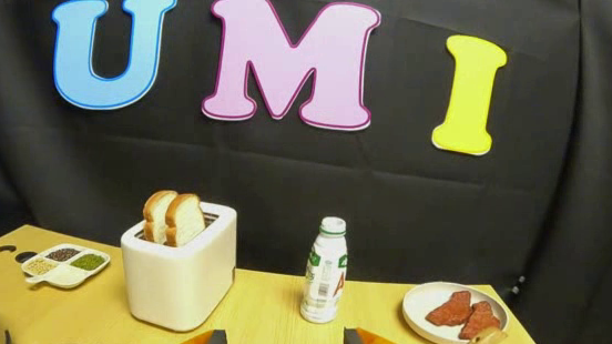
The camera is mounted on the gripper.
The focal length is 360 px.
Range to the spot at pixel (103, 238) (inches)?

Roughly 30.0 inches.

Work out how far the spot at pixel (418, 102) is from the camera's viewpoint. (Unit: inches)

Roughly 29.6 inches.

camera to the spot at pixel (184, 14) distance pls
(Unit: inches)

Roughly 26.7 inches.

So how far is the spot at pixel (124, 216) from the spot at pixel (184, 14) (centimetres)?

Roughly 54.5 centimetres.

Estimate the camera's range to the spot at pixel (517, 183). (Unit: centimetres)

Roughly 80.2 centimetres.

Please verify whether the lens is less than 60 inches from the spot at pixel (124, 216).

Yes.

